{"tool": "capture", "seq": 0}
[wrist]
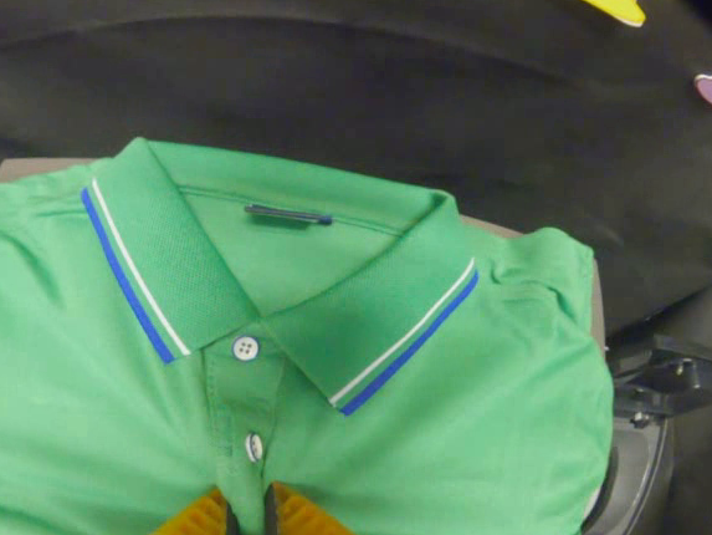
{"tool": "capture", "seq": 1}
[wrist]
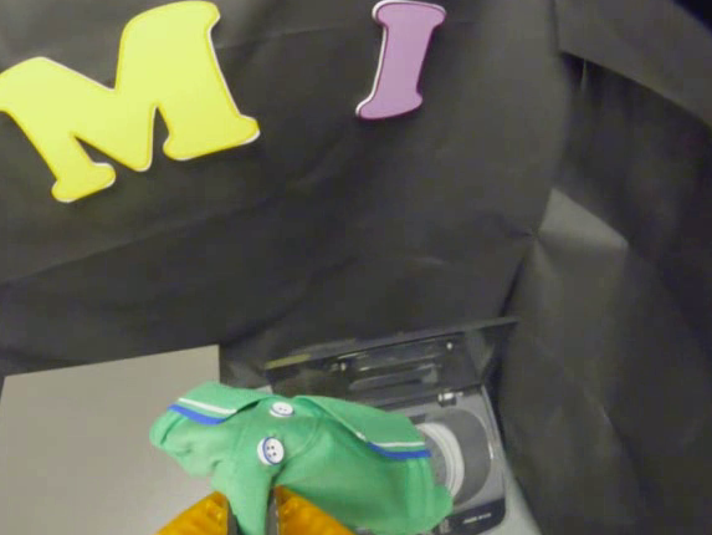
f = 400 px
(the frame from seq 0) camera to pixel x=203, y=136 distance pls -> Around 61.8 cm.
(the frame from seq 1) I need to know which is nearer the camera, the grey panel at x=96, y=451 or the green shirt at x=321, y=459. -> The green shirt is in front.
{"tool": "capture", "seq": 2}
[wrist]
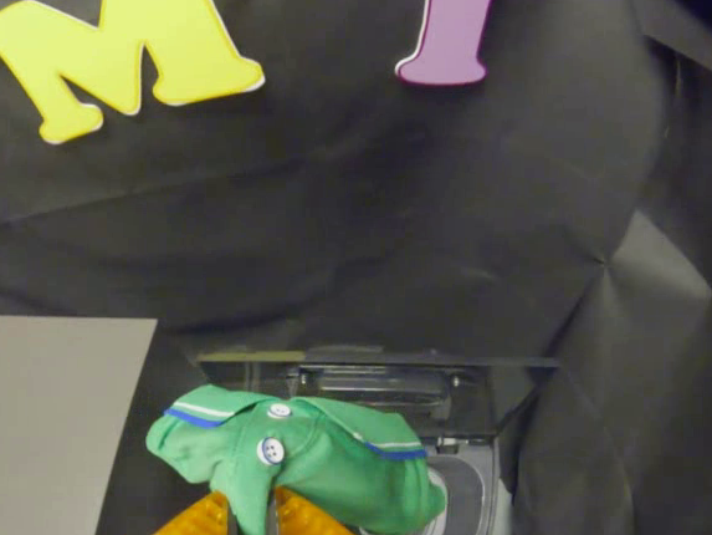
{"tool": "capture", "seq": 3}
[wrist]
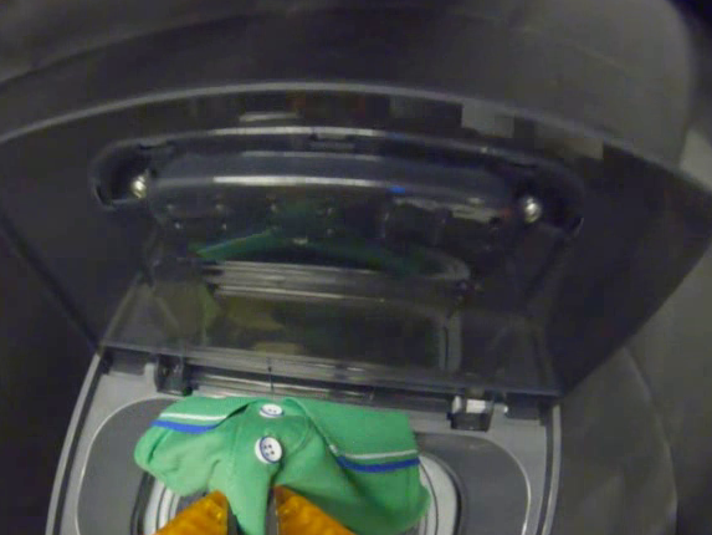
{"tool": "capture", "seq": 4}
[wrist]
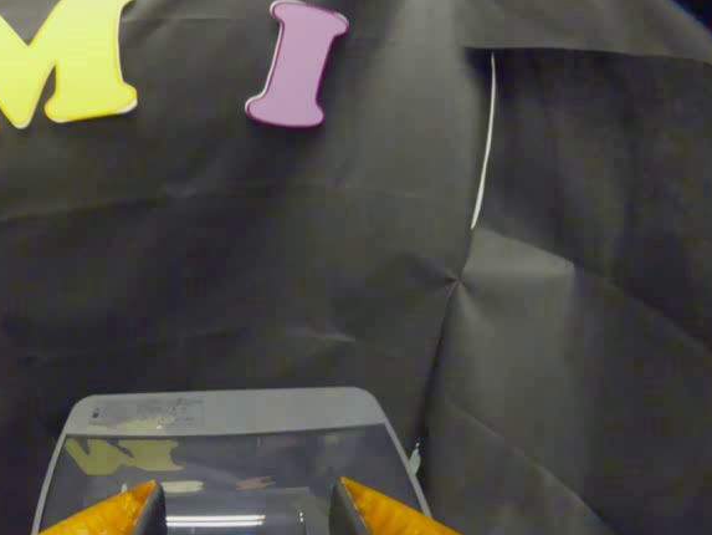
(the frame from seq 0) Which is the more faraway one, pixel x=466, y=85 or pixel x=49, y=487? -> Looks like pixel x=466, y=85.
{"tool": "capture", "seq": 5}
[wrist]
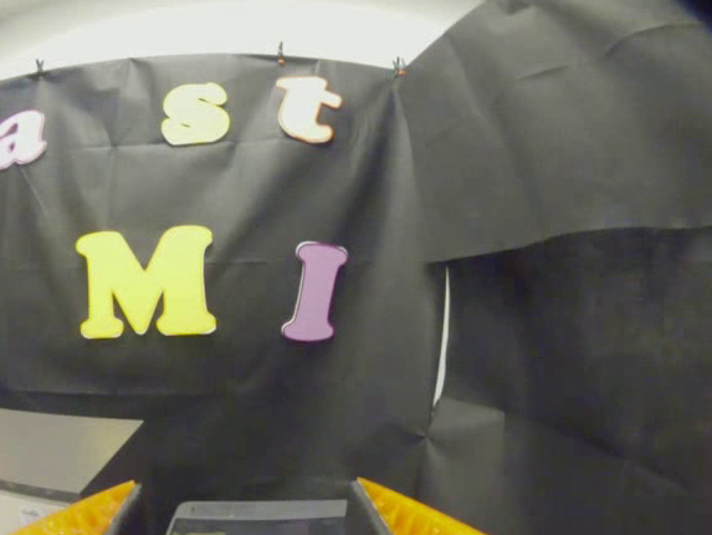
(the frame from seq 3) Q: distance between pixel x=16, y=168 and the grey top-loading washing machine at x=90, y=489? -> Roughly 25.1 cm.
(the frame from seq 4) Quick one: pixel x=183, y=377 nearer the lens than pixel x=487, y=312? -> no
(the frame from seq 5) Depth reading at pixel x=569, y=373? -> The depth is 69.4 cm.
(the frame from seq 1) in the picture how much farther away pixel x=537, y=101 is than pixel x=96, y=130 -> Around 15.5 cm, I think.
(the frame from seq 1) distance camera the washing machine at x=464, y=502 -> Roughly 53.8 cm from the viewpoint.
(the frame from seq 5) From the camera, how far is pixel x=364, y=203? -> The camera is 113.6 cm from pixel x=364, y=203.
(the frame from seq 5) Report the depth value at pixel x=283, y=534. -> That's 55.8 cm.
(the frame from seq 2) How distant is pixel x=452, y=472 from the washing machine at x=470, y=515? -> 7.8 cm
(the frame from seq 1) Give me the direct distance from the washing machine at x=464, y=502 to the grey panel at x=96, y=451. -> ~57.1 cm
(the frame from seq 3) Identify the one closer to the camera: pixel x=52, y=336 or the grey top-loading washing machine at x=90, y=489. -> The grey top-loading washing machine at x=90, y=489 is closer to the camera.
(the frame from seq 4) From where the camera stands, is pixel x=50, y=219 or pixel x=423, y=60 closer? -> Looks like pixel x=50, y=219.
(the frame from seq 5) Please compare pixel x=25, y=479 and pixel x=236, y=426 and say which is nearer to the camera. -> Pixel x=25, y=479 is closer to the camera.
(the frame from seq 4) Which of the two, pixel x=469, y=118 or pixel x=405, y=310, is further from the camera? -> Pixel x=405, y=310, by depth.
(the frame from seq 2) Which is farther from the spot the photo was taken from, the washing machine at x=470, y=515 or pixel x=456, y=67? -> My answer is pixel x=456, y=67.
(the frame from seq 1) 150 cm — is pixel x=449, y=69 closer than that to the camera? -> yes
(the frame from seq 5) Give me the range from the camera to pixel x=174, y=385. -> 91.9 cm, roughly.
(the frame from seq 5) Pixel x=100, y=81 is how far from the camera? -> 92.2 cm.
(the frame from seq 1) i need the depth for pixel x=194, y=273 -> Approximately 83.6 cm.
